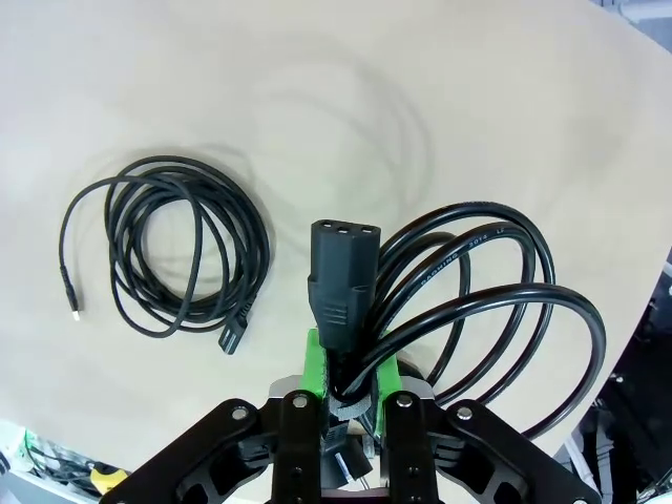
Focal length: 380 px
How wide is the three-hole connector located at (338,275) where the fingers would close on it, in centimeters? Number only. 2.2
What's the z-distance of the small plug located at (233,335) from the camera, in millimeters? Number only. 291
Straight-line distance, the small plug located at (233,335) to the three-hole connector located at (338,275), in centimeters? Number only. 19.8
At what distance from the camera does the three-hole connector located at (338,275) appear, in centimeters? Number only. 11.9
